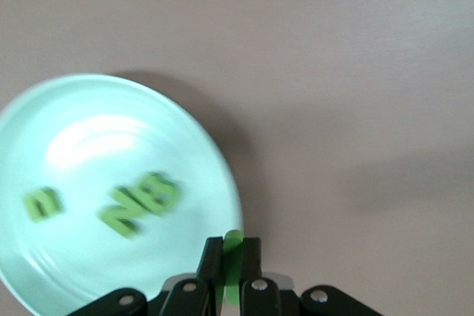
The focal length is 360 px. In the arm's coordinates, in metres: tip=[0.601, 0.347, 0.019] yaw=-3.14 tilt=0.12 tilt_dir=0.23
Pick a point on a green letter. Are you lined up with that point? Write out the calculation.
Green letter: at (232, 241)
Going straight down, the gripper lands at: (243, 227)
Gap right in the picture ≈ 0.002 m
Gap up in the picture ≈ 0.013 m (as if seen from straight overhead; perspective puts the point's pixel below the landing spot)
Picture right, in the arm's axes = (cos(yaw), sin(yaw)) = (cos(-3.14), sin(-3.14)) = (-1.000, -0.002)
Picture up, in the arm's axes = (-sin(yaw), cos(yaw)) = (0.002, -1.000)
Move = gap right · picture right + gap up · picture up = 0.002 · (-1.000, -0.002) + 0.013 · (0.002, -1.000) = (-0.002, -0.013) m
Goal = tip + move = (0.601, 0.347) + (-0.002, -0.013) = (0.599, 0.334) m
Length of the move = √((-0.002)² + (-0.013)²) = 0.013 m
Lined up (within 0.02 m)? 0.013 < 0.02, so yes
